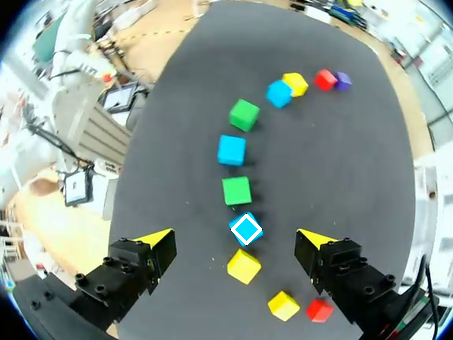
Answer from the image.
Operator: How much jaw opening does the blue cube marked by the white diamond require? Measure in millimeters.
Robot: 31
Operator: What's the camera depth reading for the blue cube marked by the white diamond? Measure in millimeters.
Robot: 186
